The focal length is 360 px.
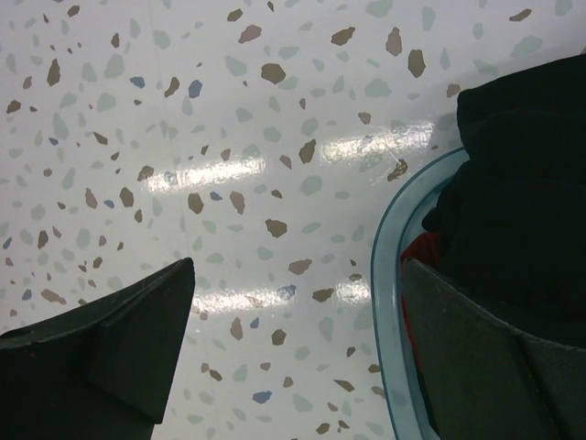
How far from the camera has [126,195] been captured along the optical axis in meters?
0.336

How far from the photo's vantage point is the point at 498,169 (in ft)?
0.517

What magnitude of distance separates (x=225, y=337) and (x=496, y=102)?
0.918ft

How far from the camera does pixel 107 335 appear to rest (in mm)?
83

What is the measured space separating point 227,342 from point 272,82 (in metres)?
0.231

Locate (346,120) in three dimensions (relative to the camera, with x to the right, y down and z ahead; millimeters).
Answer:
(37, -83, 285)

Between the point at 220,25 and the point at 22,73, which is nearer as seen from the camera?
the point at 220,25

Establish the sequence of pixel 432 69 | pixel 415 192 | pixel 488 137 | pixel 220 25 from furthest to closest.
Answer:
pixel 220 25, pixel 432 69, pixel 415 192, pixel 488 137

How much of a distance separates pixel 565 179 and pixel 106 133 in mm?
352

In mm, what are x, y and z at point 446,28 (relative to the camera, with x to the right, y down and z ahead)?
(108, -145, 262)

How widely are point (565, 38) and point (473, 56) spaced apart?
0.193 feet

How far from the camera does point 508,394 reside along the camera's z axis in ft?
0.241

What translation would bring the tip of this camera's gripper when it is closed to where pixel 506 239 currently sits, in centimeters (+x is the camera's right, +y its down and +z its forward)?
(8.9, -1.2, 0.2)

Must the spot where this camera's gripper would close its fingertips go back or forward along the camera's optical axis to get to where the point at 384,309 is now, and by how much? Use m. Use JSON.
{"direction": "forward", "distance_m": 0.068}

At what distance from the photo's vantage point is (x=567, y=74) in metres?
0.193

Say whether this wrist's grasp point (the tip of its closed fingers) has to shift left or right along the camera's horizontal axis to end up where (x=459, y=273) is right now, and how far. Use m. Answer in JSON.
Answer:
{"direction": "right", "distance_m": 0.077}

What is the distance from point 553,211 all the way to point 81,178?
375mm

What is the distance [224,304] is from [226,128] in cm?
15.5

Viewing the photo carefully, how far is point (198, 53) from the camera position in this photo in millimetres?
306

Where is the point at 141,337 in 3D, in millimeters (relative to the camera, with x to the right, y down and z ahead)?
(-44, 31, 100)

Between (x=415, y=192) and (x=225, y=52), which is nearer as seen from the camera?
(x=415, y=192)

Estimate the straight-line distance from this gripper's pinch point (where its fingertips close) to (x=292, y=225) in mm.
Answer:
156

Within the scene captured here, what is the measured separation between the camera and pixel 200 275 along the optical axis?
12.91 inches

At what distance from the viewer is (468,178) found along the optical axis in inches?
6.29

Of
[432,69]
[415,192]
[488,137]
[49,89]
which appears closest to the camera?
[488,137]

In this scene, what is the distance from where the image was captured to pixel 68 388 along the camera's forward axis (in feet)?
0.226
